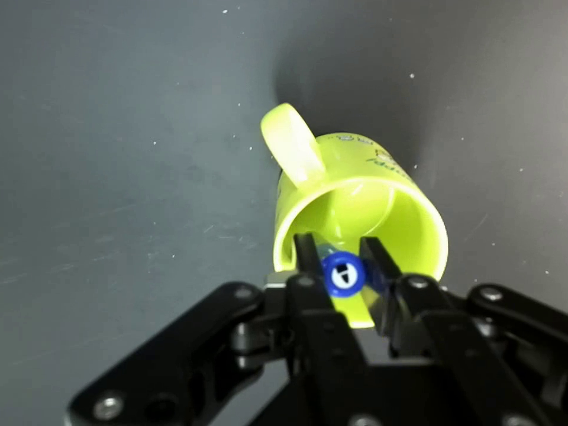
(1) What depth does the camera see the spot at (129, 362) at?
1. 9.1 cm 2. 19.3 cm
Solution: 1
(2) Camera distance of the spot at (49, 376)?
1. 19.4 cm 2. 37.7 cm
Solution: 2
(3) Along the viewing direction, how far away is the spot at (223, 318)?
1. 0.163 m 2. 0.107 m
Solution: 2
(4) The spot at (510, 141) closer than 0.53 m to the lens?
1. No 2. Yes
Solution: 2
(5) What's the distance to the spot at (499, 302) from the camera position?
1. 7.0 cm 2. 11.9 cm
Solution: 2
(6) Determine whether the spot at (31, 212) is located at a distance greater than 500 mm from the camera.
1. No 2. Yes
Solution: 1
